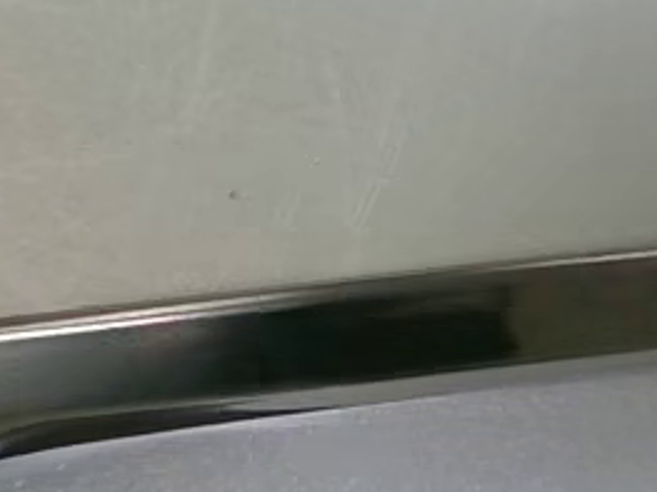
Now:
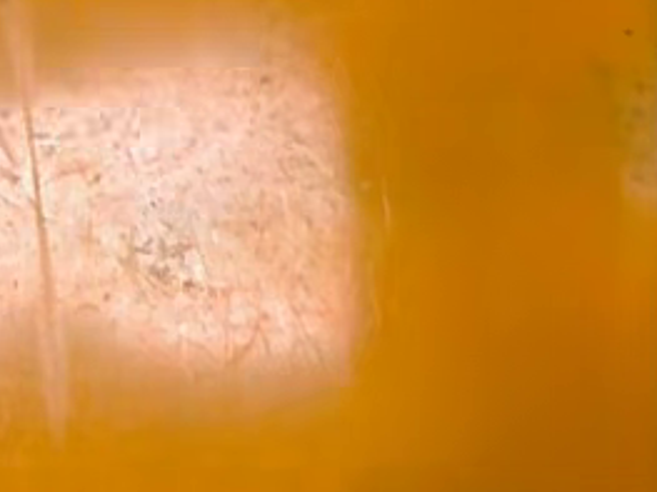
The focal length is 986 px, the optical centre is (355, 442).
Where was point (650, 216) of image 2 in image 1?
out of view
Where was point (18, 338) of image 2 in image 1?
out of view
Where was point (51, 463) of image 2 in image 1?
out of view
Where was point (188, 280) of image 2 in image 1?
out of view
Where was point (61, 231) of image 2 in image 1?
out of view
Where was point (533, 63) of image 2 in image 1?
out of view
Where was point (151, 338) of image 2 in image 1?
out of view
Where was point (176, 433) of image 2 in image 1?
out of view
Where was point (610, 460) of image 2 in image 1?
out of view
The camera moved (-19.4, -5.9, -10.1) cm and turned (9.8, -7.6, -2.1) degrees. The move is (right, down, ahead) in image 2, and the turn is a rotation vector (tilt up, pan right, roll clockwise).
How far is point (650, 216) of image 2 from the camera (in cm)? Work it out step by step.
Same point in image 1: out of view, so can't triangulate
Depth by eye ≈ 23.2 cm
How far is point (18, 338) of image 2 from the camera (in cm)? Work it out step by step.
Same point in image 1: out of view, so can't triangulate
Depth by eye ≈ 24.4 cm
